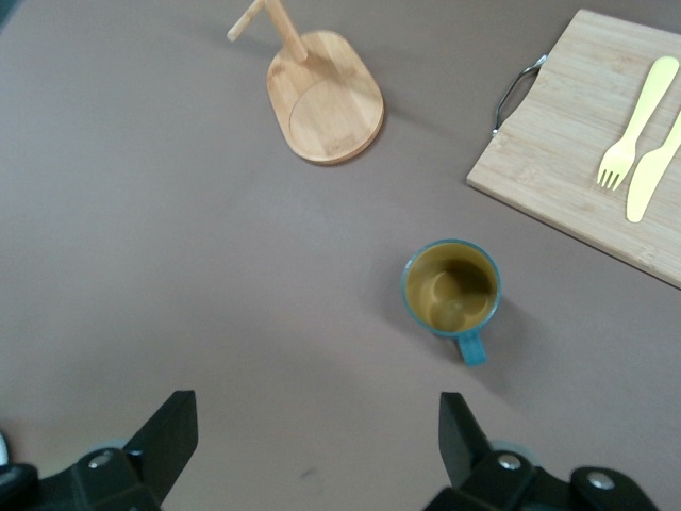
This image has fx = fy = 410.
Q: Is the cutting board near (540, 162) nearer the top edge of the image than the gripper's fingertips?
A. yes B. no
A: A. yes
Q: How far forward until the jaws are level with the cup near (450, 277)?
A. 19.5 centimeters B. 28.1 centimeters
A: B. 28.1 centimeters
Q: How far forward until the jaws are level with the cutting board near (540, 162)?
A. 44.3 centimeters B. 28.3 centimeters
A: B. 28.3 centimeters
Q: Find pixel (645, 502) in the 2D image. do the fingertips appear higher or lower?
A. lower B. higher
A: B. higher
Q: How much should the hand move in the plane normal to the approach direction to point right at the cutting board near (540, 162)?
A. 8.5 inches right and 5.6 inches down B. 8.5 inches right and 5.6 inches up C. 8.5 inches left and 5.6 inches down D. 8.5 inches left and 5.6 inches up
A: B. 8.5 inches right and 5.6 inches up
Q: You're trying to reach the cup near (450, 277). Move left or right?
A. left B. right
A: B. right
